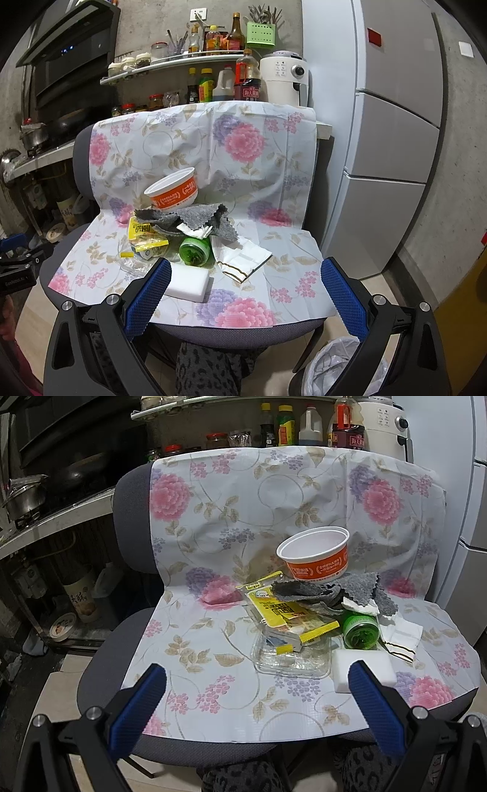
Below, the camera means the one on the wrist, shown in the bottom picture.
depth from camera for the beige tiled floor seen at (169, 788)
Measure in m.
~0.523m
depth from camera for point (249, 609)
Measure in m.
~0.509m
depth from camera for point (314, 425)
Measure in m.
~0.632m
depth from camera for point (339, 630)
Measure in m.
~0.416m
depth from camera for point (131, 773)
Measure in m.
~0.556m
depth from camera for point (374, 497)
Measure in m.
~0.430m
